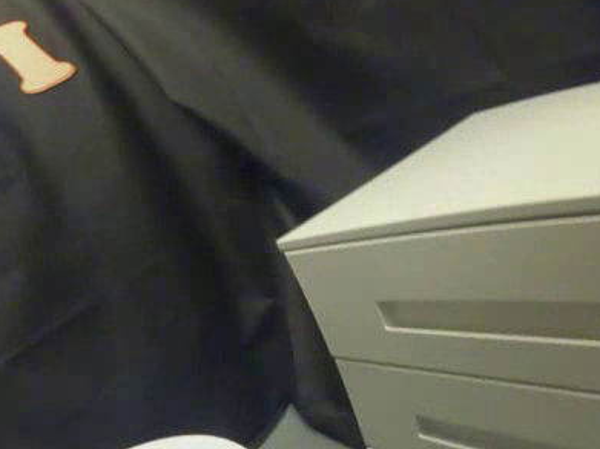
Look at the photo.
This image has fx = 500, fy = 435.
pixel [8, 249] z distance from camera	40.1 inches.
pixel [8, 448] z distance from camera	34.7 inches.
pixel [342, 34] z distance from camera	33.9 inches.
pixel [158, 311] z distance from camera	47.7 inches.
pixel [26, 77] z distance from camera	44.9 inches.
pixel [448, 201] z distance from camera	13.6 inches.
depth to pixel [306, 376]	54.5 inches.
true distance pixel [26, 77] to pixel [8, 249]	21.9 inches.
